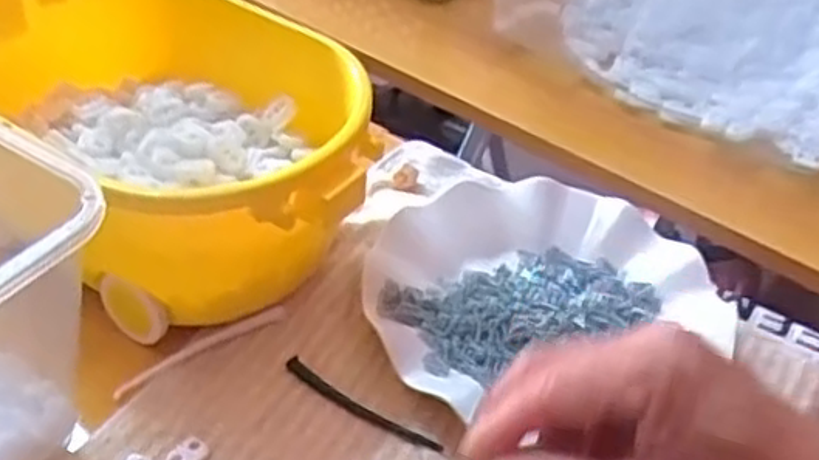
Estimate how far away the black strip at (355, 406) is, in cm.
42.7
